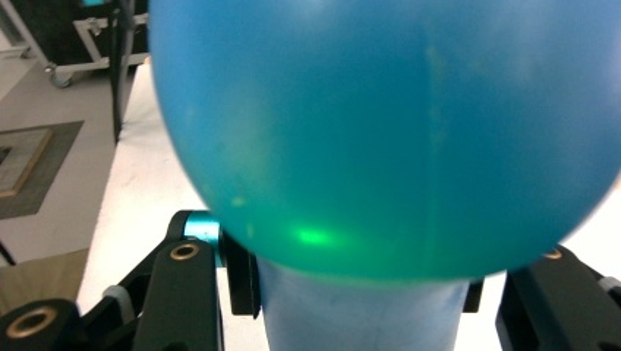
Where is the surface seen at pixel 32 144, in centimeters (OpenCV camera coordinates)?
(-131.3, -14.7, 149.7)

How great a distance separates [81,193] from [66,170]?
0.203 metres

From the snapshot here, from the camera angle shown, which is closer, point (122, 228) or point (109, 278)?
point (109, 278)

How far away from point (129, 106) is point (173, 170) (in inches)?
6.72

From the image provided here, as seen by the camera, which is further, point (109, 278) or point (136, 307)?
point (109, 278)

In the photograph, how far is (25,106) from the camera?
5.850ft

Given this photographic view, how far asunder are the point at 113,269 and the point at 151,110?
249 millimetres

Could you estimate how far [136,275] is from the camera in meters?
0.073

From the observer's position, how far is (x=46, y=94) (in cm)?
187.8

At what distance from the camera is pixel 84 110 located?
5.685 ft

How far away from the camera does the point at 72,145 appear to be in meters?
1.506

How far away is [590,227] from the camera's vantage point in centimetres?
28.5

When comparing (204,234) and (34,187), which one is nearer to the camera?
(204,234)

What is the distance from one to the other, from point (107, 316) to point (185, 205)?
0.869 feet

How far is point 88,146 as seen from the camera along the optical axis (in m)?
1.497

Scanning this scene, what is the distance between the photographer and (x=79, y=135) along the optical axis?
1569mm

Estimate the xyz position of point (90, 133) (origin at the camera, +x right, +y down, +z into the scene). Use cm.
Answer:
(-109.6, -20.6, 157.4)
